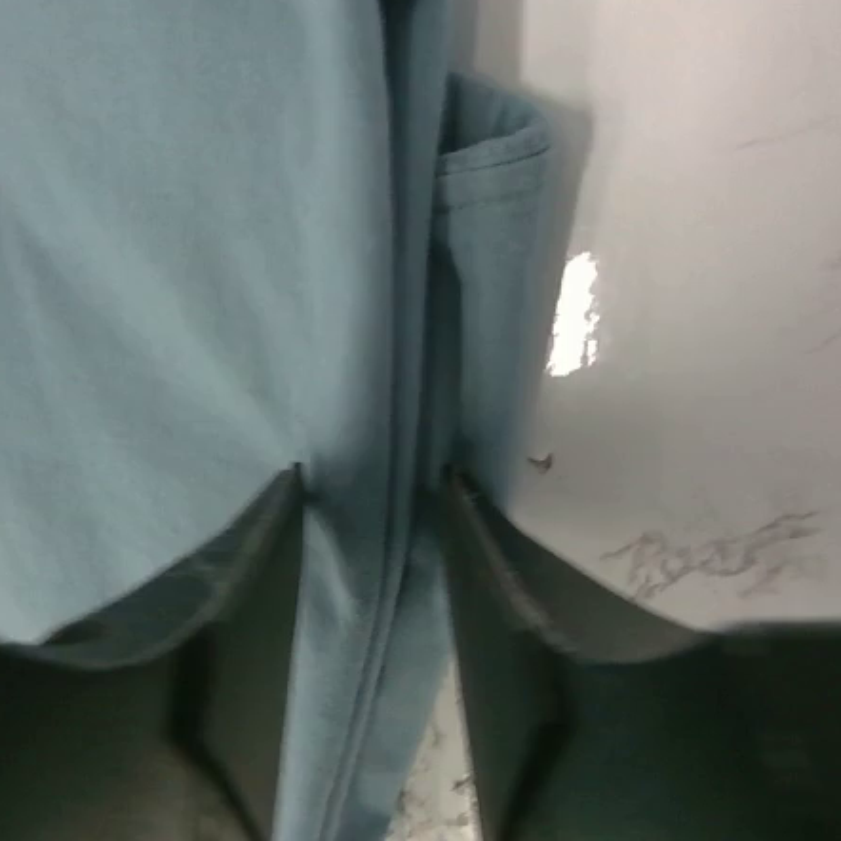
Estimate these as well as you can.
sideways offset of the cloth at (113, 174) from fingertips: 0.059 meters to the left
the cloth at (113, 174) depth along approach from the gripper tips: 0.067 meters
